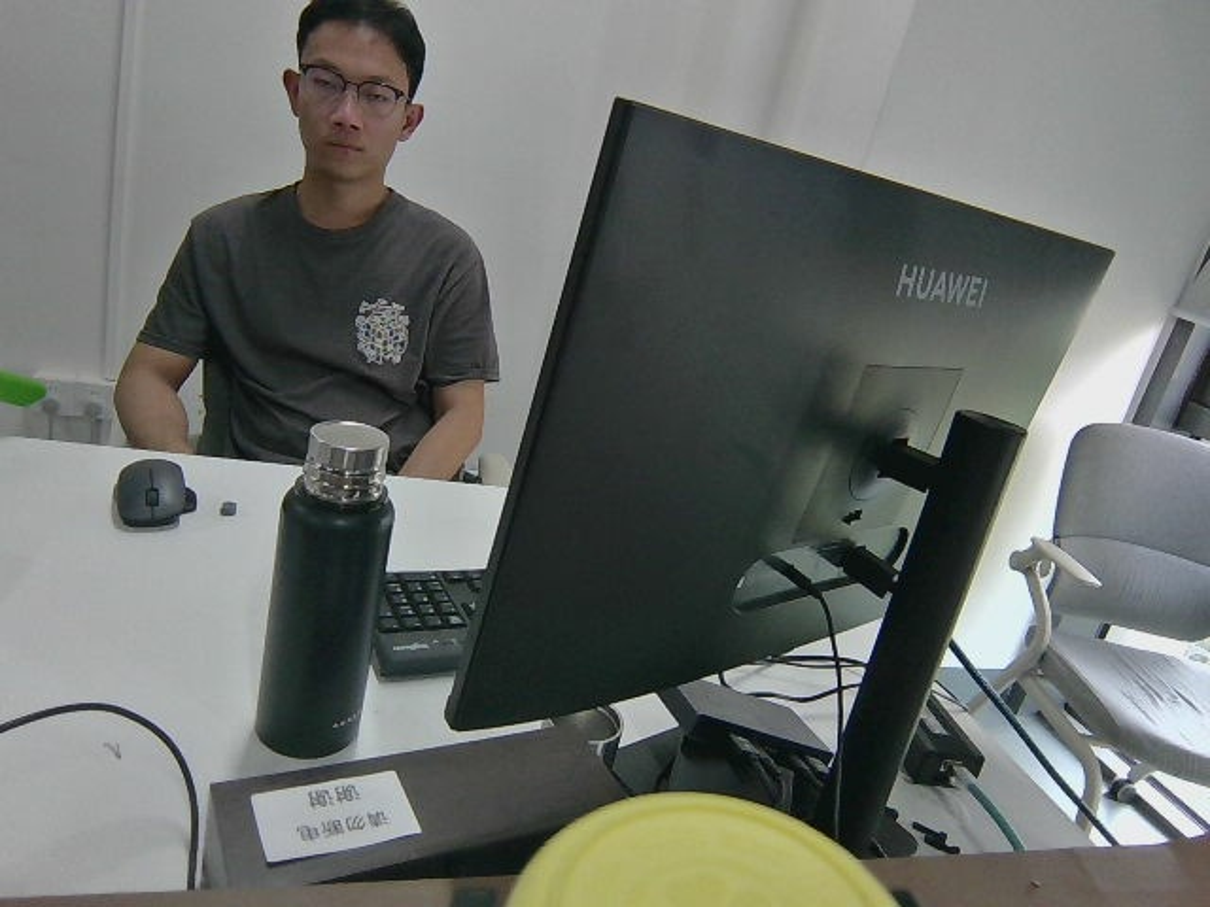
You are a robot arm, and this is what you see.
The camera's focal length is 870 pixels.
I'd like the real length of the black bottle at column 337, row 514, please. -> 231 mm.
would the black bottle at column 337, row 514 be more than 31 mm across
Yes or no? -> Yes.
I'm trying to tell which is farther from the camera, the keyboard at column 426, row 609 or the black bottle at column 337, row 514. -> The keyboard.
